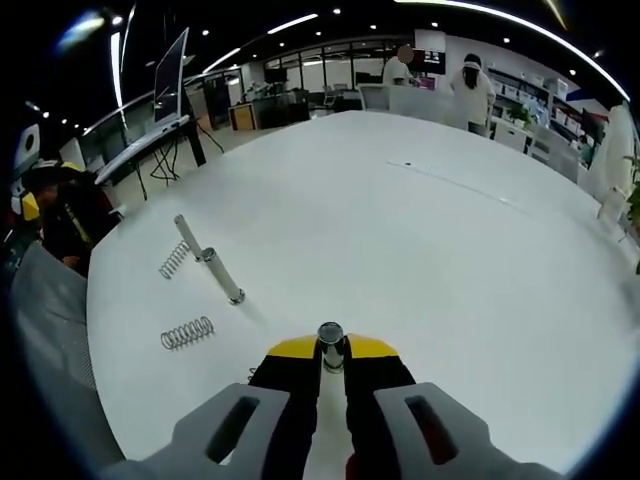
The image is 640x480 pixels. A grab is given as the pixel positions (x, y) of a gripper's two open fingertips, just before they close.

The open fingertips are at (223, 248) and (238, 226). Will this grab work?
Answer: No

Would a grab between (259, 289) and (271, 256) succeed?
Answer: No

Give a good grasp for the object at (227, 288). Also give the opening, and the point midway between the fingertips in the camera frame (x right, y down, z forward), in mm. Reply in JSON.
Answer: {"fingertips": [[209, 285], [238, 272]], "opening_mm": 28, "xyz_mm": [-84, 28, 155]}

